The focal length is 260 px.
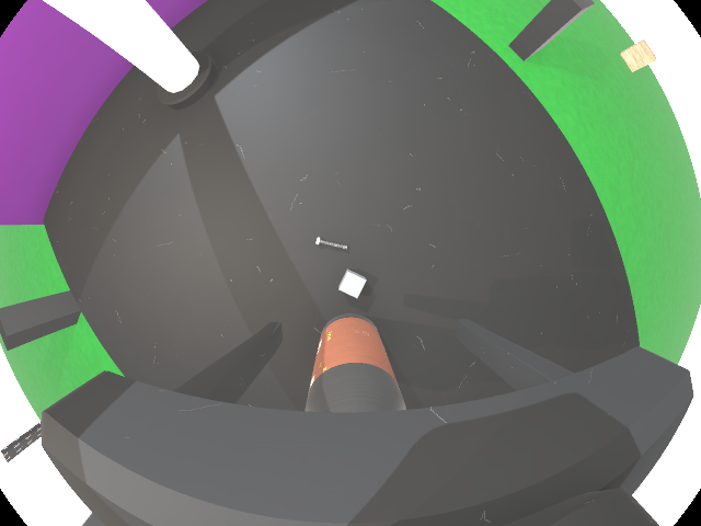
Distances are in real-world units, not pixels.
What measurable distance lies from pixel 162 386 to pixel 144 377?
39 millimetres

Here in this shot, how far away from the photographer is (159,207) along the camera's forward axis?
264mm

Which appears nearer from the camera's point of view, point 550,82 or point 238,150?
point 238,150

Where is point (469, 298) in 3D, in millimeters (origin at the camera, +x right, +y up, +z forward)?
(142, -43, 286)

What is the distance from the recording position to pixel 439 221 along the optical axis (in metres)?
0.276

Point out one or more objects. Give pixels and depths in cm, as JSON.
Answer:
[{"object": "bottle", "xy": [353, 369], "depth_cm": 15.5}, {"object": "cube", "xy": [352, 283], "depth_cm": 25.8}, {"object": "bolt", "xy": [330, 243], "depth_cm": 27.0}]

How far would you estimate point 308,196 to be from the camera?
10.61 inches

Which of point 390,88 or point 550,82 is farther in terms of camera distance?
point 550,82

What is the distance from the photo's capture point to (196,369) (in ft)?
0.935

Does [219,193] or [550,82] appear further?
[550,82]

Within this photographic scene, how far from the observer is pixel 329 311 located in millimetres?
282

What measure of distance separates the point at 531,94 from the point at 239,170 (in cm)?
42.2

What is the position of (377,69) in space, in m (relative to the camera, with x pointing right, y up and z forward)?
(0.033, 0.237, 0.256)

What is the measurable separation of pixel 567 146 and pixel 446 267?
291 mm

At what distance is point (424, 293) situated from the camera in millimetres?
283

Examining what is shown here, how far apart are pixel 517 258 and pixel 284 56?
0.394 m

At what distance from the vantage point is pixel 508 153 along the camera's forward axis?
270 mm

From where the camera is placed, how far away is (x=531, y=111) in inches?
10.40
